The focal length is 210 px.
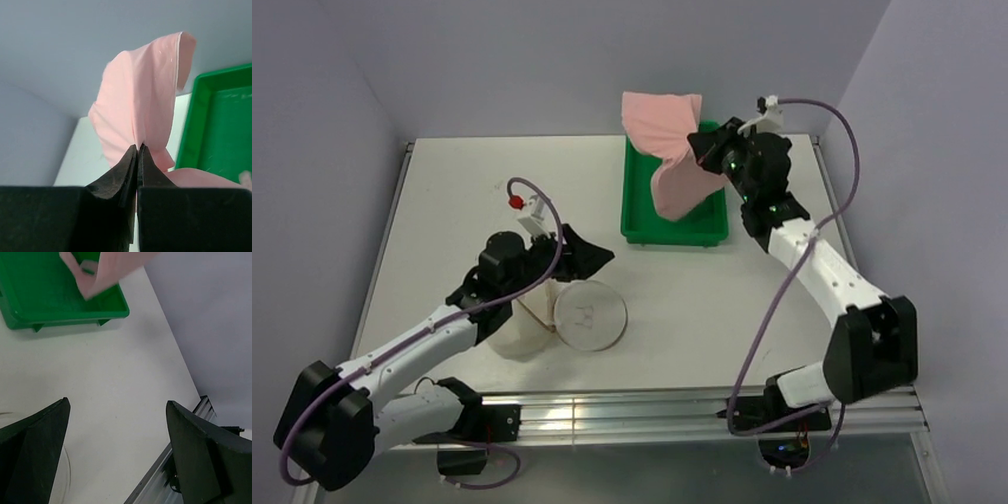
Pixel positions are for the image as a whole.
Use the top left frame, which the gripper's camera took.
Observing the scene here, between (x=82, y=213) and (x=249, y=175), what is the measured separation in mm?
403

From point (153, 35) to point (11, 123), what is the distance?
0.628 m

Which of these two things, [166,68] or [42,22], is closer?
[166,68]

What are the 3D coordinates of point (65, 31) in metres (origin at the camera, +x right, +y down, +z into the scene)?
(-0.136, -0.212, 0.473)

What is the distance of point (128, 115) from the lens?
155mm

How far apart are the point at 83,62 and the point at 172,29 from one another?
265mm

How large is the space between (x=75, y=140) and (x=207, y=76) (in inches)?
23.12

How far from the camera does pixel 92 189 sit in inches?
2.92

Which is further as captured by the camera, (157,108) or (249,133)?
(249,133)

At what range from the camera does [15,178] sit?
77.9 centimetres

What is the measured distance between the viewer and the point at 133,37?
0.431m

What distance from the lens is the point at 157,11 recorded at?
1.185 feet

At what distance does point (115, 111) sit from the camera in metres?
0.179

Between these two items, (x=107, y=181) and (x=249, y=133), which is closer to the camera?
(x=107, y=181)

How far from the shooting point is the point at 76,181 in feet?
2.371

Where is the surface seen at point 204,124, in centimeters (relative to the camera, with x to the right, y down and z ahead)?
(18.3, -0.3, 46.7)

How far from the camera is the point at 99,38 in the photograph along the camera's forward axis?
0.461 metres

